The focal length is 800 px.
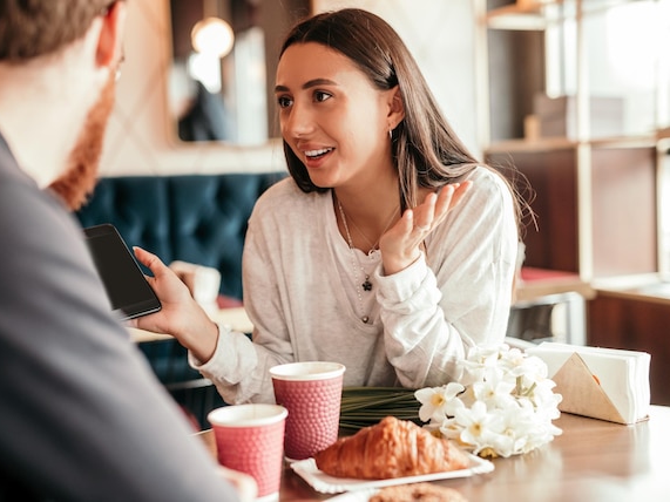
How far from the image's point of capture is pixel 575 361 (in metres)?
1.24

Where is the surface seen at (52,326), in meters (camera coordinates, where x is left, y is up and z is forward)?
(0.19, -0.05, 0.54)

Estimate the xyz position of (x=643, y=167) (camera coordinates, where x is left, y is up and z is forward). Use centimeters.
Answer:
(-127, 34, 330)

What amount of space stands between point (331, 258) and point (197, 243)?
1.92m

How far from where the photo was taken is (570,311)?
323 cm

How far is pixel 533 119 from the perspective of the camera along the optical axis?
3.59m

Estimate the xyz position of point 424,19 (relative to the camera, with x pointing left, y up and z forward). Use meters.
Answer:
(-0.41, 1.08, 3.73)

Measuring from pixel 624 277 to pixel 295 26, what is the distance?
2.21 metres

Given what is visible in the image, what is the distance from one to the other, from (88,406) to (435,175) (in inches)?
45.0

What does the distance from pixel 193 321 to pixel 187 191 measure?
2127 millimetres

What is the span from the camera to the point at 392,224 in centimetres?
163

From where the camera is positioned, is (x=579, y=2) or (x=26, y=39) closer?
(x=26, y=39)

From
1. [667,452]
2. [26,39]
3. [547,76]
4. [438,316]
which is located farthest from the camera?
[547,76]

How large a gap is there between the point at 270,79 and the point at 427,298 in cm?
248

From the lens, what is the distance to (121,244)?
1.18 metres

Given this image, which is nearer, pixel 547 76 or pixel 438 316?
pixel 438 316

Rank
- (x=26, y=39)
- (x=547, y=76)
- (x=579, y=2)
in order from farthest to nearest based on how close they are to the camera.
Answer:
(x=547, y=76), (x=579, y=2), (x=26, y=39)

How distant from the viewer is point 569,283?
3.27 meters

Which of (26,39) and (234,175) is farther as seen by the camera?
(234,175)

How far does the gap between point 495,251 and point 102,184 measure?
7.18 feet

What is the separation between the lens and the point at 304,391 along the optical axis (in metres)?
1.01

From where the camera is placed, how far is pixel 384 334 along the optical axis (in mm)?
1443

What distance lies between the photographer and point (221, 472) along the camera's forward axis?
31.8 inches
